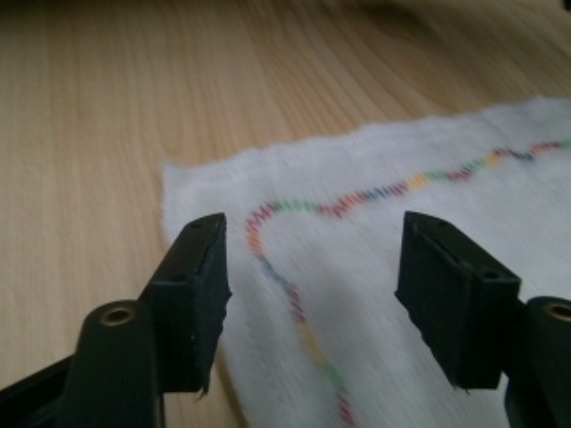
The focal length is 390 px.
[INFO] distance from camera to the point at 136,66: 6.8 inches
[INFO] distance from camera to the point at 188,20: 7.6 inches
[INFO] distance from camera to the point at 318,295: 5.1 inches
